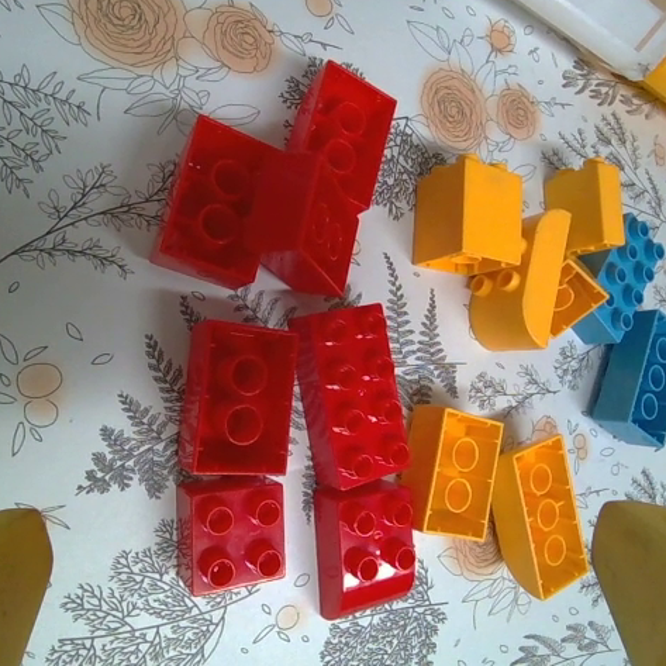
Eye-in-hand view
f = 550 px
Which way would a fan aimed from the longer red lego at (344, 363) at the orange lego at (454, 447) push the air, left or right as seen by the camera?
right
Where, right or left, would the white container at (630, 28) be in a top-bottom flipped copy of the picture?
right
Sweeping your gaze from the left side of the picture, which of the orange lego at (454, 447) or the longer red lego at (344, 363) would you notice later?
the orange lego
To centre the white container at (630, 28) in view, should the wrist camera pan right or left?
right
